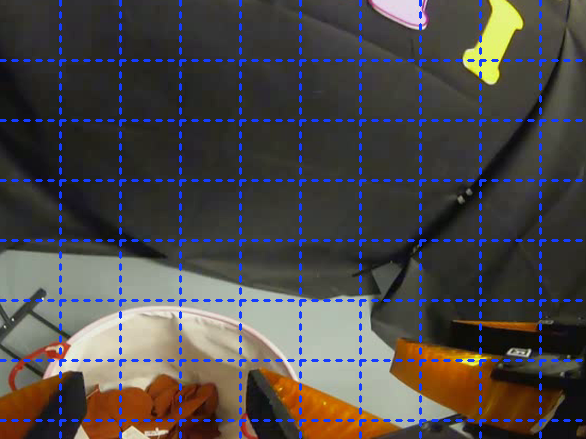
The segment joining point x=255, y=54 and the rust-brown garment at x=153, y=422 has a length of 29.4 inches.
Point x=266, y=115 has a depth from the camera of 24.5 inches.
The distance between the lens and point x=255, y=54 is 20.8 inches.
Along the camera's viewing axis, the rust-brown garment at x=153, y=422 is 17.9 inches out.
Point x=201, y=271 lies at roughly 39.3 inches from the camera.
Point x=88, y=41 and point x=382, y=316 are 50.3 inches apart.
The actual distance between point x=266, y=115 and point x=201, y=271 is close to 23.6 inches.
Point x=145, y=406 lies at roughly 18.9 inches from the camera.
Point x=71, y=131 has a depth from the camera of 21.3 inches.
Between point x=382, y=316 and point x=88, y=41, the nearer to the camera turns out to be point x=88, y=41.
